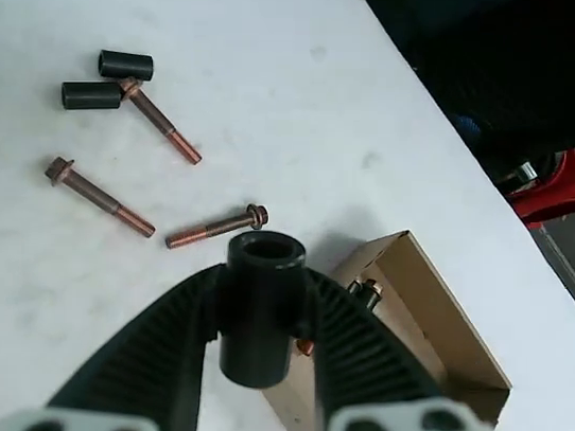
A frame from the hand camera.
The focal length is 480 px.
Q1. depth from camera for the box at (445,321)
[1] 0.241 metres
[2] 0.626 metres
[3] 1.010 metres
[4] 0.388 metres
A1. [4]

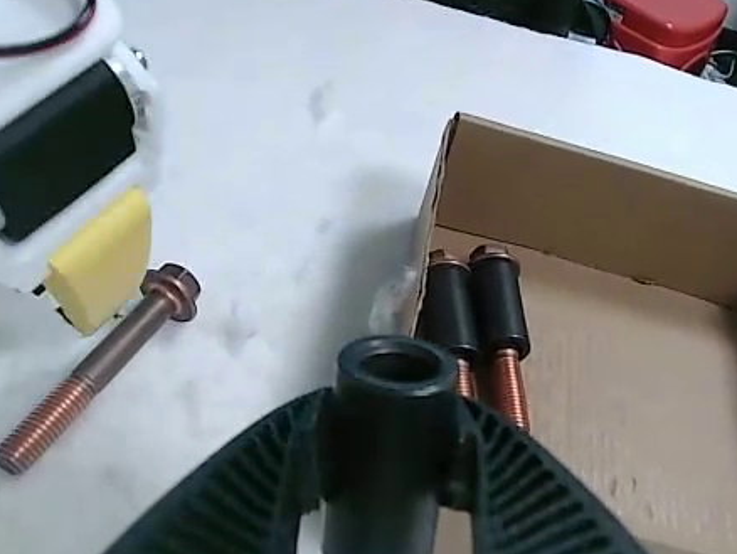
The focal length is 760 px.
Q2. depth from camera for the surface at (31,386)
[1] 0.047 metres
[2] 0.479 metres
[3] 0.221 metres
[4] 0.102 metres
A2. [3]

